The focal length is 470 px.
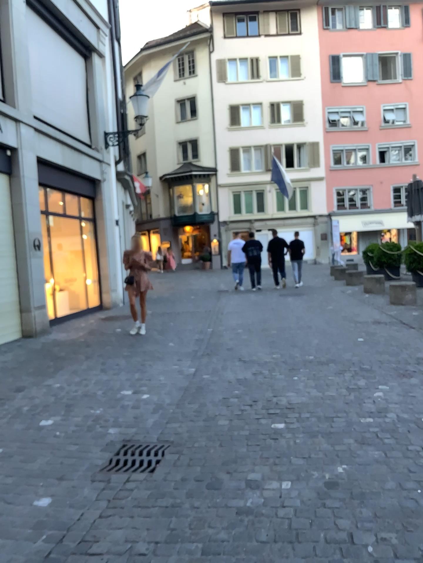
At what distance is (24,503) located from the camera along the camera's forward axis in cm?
261

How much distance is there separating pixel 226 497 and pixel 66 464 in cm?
118

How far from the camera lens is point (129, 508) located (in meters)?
2.49

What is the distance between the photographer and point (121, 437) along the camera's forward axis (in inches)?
137

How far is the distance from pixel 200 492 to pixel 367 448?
1128 mm

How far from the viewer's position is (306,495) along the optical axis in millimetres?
2475

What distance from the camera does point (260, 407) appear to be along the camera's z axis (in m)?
3.91

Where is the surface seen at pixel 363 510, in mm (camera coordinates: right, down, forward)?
(743, 1143, 2297)

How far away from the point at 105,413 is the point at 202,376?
1223 mm

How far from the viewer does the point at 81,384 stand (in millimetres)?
4836

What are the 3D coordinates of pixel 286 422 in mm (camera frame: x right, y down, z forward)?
(566, 1098, 3529)

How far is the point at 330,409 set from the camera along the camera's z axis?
3.73 meters

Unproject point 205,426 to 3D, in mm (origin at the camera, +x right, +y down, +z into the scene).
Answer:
(-43, 1149, 3584)

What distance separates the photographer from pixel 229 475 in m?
2.76

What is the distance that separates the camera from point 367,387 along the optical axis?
421 cm
